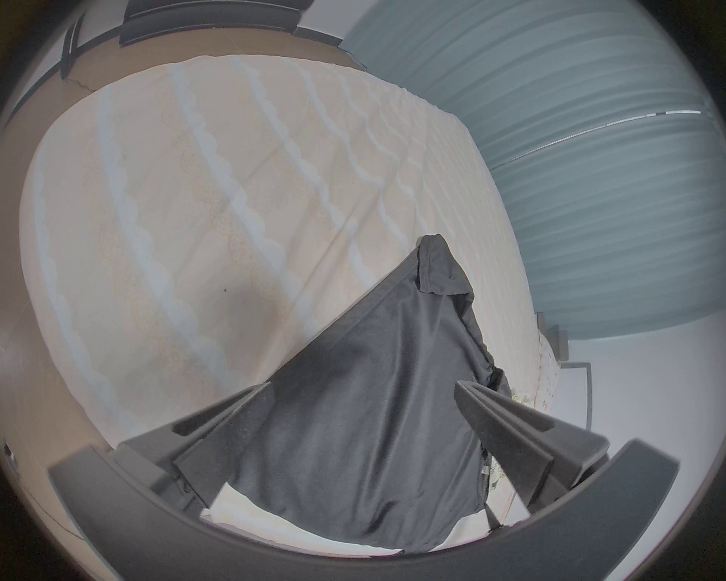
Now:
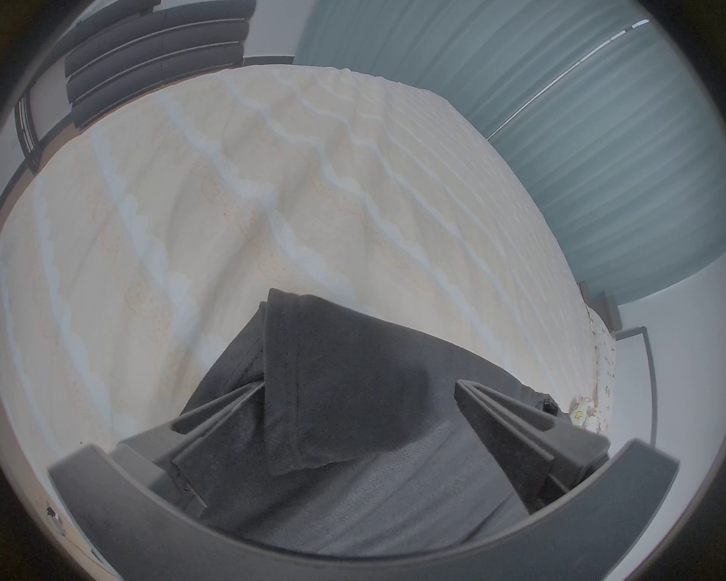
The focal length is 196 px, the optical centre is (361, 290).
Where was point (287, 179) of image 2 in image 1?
[382, 176]
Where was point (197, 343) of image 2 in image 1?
[346, 244]
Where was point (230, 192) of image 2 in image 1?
[356, 173]
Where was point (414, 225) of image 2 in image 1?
[434, 224]
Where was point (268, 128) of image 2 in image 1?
[369, 136]
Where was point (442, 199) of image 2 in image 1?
[449, 213]
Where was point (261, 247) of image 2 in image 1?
[373, 210]
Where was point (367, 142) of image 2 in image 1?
[416, 163]
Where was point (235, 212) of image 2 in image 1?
[360, 186]
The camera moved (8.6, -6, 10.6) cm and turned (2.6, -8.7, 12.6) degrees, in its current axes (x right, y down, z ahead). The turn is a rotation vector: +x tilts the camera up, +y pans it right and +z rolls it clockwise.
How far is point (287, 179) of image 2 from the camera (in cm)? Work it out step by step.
Same point in image 1: (382, 176)
Lens distortion: too large to triangulate
Depth by eye ≈ 13.2 cm
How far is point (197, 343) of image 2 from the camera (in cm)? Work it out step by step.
Same point in image 1: (346, 244)
Lens distortion: too large to triangulate
Depth by eye ≈ 7.8 cm
